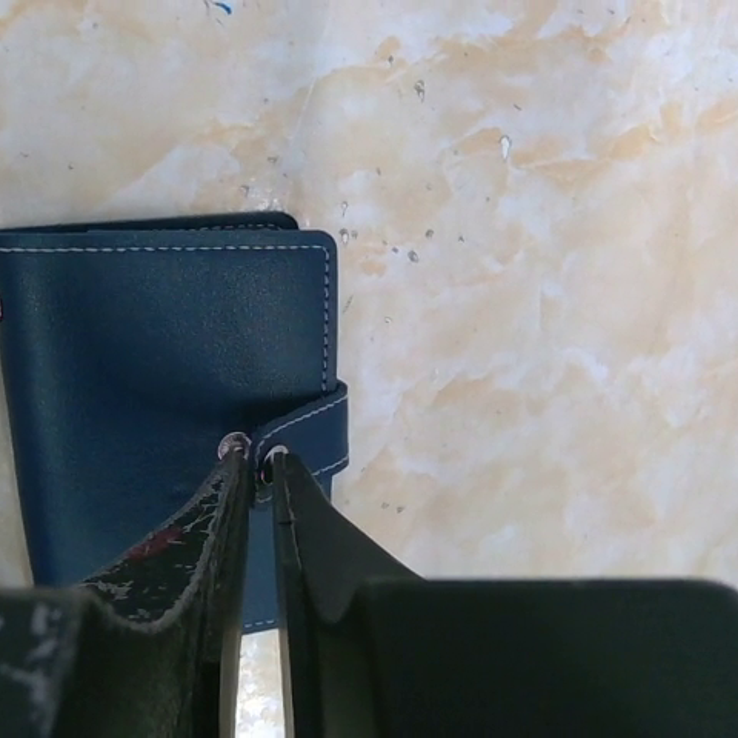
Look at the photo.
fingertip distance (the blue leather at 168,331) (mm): 37
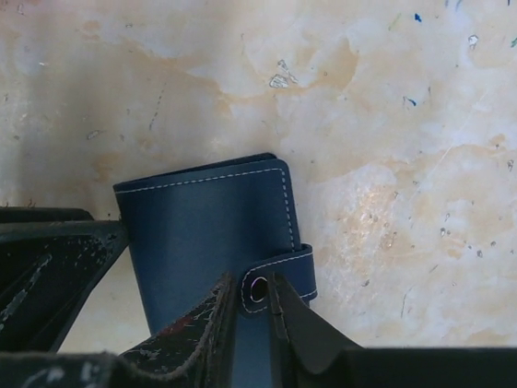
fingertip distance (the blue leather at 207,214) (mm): 36
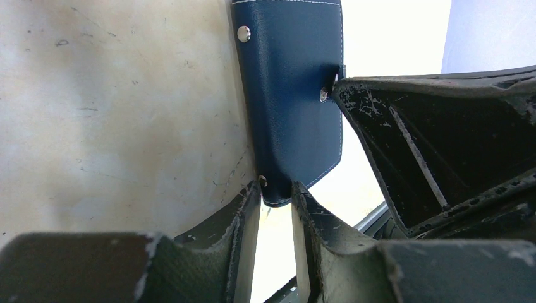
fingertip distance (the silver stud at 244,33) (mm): 78
